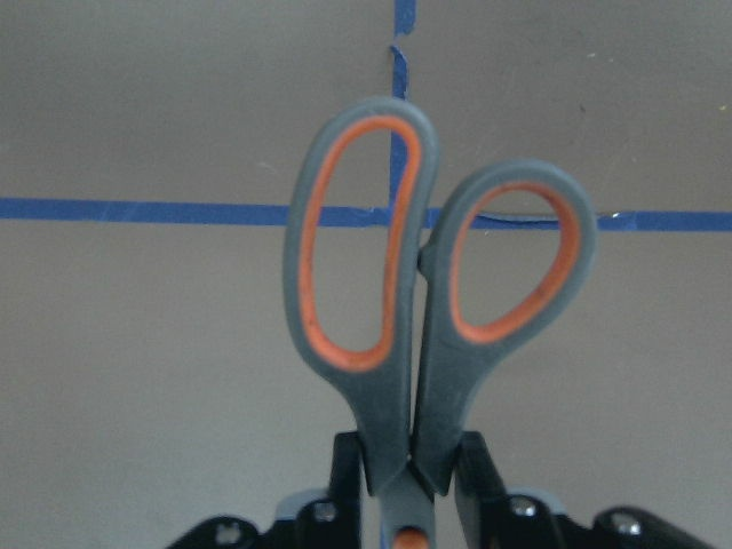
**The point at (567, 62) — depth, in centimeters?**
I'd say 25.2 centimeters.

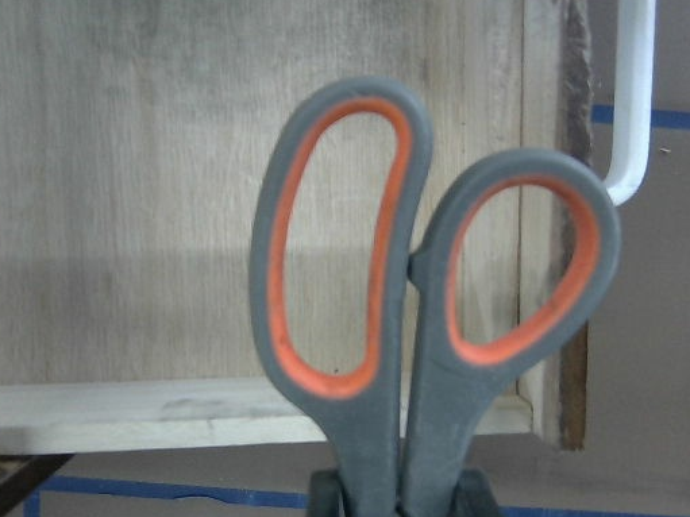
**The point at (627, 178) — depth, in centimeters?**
I'd say 22.1 centimeters.

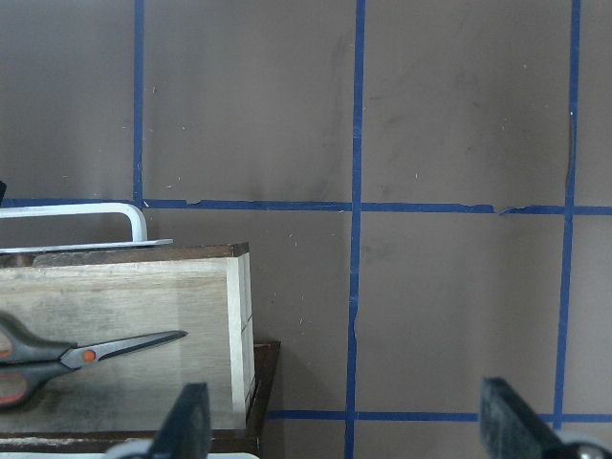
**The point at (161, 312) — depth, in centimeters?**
I'd say 37.9 centimeters.

